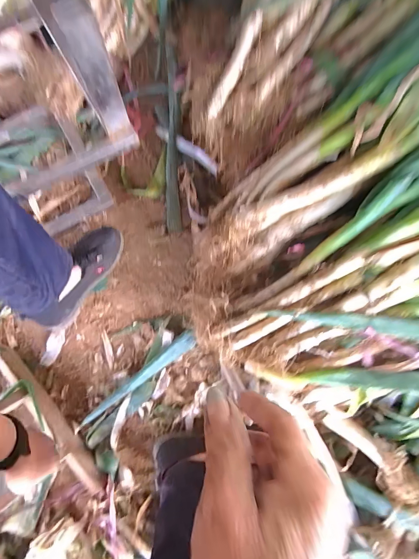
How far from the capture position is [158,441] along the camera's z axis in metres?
0.57

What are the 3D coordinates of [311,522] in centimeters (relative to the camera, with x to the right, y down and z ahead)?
(4.3, 10.1, 12.8)

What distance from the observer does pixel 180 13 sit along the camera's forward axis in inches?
25.12

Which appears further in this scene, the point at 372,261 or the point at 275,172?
the point at 275,172

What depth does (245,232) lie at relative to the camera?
52.4 cm

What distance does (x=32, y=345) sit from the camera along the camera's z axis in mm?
625

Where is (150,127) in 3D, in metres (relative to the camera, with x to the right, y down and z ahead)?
(-0.133, -0.346, 0.696)

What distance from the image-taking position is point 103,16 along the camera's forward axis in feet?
1.95

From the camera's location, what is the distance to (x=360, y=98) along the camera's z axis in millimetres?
458

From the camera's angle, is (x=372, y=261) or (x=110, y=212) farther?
(x=110, y=212)

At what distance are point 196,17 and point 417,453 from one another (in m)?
0.90

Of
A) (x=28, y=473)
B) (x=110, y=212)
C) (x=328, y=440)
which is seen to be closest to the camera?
(x=28, y=473)

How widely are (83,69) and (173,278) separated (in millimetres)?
376

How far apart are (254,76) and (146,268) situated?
1.303 ft

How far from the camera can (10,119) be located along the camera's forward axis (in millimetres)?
698

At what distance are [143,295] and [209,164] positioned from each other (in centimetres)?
30.5

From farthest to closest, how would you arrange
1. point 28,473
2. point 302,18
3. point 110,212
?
point 110,212 → point 302,18 → point 28,473

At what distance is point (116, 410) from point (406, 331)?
52.7cm

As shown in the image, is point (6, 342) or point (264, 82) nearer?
point (264, 82)

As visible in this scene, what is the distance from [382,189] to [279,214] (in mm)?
150

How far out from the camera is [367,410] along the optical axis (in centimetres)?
57.8

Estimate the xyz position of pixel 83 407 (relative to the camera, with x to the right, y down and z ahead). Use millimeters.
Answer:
(-244, 248, 592)

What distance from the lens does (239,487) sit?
14.2cm
